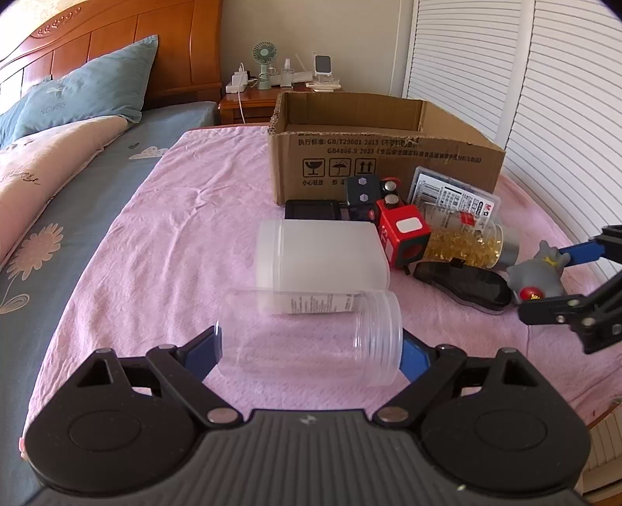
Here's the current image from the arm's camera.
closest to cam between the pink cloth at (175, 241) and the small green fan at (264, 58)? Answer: pink cloth
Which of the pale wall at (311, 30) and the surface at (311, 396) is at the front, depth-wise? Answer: surface at (311, 396)
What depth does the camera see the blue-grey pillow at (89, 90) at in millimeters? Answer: 672
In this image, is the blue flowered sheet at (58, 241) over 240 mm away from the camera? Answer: yep
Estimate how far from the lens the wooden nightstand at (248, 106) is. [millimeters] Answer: 873
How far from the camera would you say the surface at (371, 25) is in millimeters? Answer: 983
